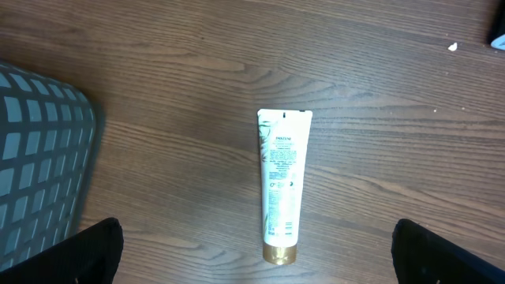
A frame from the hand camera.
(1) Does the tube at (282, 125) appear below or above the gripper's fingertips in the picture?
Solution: Above.
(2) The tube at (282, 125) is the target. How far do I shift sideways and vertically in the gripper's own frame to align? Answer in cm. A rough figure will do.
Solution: Right by 4 cm, down by 7 cm.
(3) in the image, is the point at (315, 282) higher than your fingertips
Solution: No.
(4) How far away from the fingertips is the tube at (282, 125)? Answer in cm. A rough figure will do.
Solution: 28 cm.
